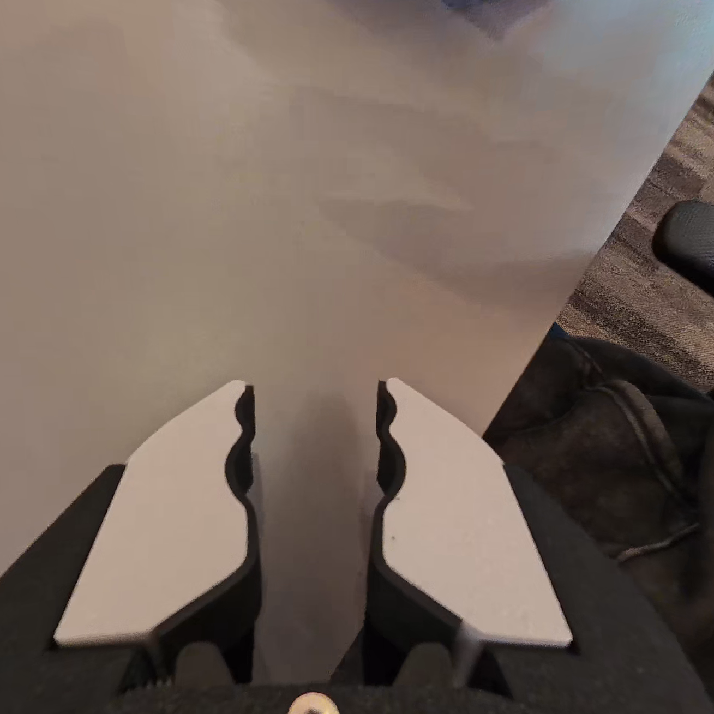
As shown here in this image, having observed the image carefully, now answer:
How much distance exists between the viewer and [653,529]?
0.844ft

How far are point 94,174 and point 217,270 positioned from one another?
0.238ft

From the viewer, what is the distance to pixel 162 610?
5.7cm

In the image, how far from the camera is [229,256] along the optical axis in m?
0.201

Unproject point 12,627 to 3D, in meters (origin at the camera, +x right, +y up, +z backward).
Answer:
(-0.049, -0.038, -0.053)

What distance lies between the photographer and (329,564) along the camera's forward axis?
148 mm

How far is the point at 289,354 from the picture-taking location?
18.5cm

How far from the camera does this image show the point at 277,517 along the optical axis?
0.151 metres

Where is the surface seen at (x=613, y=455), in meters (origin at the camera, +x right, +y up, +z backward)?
(0.159, -0.064, -0.284)

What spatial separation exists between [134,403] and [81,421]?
1.9cm

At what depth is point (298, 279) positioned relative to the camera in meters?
0.205

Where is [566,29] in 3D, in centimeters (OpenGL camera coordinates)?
(15.4, 24.3, -38.7)

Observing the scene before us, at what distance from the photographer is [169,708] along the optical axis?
0.043 meters

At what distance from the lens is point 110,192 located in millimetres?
200

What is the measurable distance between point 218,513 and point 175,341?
0.377 feet
